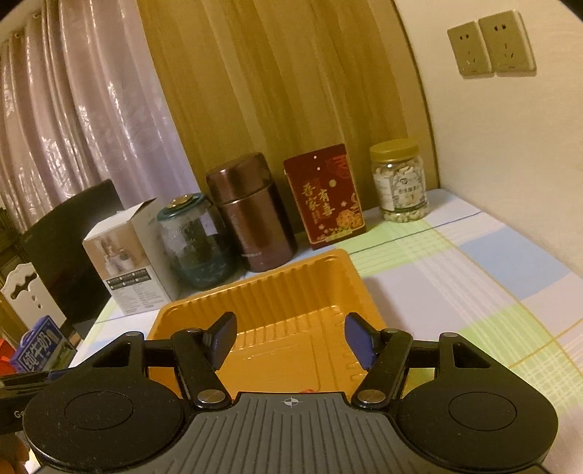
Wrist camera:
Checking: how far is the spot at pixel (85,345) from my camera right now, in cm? I'd estimate 43.4 cm.
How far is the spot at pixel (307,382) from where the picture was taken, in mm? Roughly 262 mm from the viewpoint.
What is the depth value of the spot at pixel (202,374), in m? Somewhere near 0.067 m.
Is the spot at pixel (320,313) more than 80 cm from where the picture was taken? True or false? false
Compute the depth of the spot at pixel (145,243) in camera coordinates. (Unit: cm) Depth: 43.4 cm.
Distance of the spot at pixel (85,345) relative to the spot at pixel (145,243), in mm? About 278 mm, straight-line.
